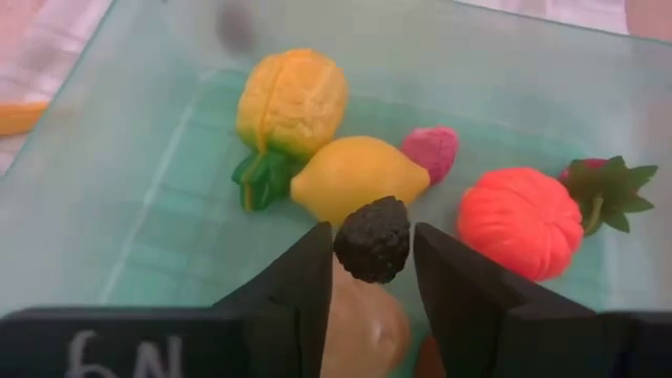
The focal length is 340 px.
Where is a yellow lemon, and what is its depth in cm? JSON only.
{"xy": [359, 179], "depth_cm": 14.5}
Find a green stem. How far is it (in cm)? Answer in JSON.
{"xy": [595, 214], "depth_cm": 15.2}
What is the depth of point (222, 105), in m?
0.197
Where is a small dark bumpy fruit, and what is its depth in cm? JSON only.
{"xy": [372, 239], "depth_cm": 10.3}
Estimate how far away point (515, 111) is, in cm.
18.7
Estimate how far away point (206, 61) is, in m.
0.192
